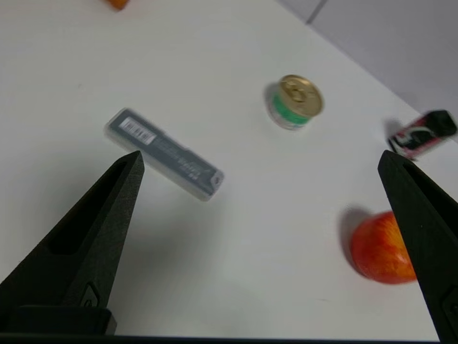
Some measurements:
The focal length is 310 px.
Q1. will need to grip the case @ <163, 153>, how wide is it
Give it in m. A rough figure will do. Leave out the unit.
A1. 0.04

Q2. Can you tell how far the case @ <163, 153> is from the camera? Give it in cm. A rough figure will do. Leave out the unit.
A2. 31

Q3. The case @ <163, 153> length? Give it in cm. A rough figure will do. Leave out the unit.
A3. 13

